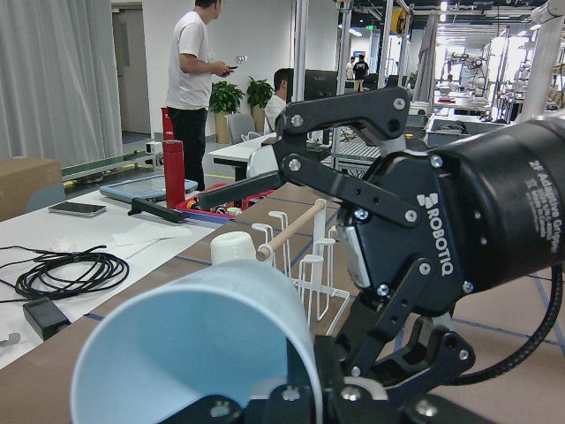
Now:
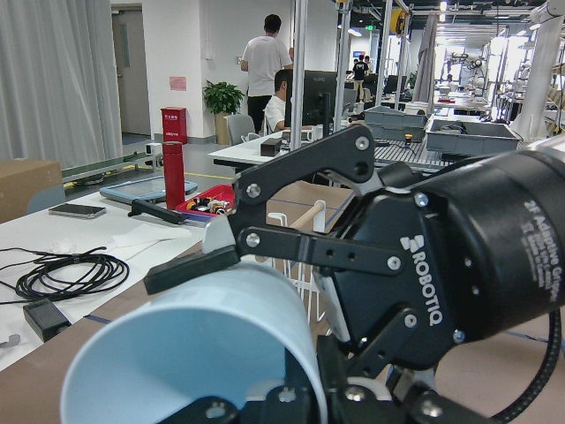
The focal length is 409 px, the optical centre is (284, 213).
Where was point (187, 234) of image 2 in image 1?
[187, 233]
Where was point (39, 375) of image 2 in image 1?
[38, 374]
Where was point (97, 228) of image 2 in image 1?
[97, 226]
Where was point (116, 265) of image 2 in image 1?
[116, 264]
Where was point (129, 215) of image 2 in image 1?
[129, 213]
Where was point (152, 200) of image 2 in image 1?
[152, 198]
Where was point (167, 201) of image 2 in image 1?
[167, 200]
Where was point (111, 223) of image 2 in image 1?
[111, 221]
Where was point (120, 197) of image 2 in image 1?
[120, 195]
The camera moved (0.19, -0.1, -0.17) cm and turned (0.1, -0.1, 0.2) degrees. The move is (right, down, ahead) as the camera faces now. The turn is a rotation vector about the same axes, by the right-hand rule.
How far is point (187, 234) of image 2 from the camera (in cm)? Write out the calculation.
Same point in image 1: (187, 233)
Lens distortion: small
With the camera's turn undone = (187, 233) rotated by (-0.1, 0.1, -0.2) degrees = (188, 234)
Parallax in x = 188 − 187 = 1 px, too small to triangulate
Depth ≈ 118.5 cm
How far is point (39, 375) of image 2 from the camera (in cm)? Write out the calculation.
Same point in image 1: (38, 374)
Lens distortion: small
With the camera's turn undone = (38, 374) rotated by (-0.1, 0.1, -0.2) degrees = (39, 376)
Parallax in y = 376 − 375 = 1 px, too small to triangulate
Depth ≈ 53.0 cm
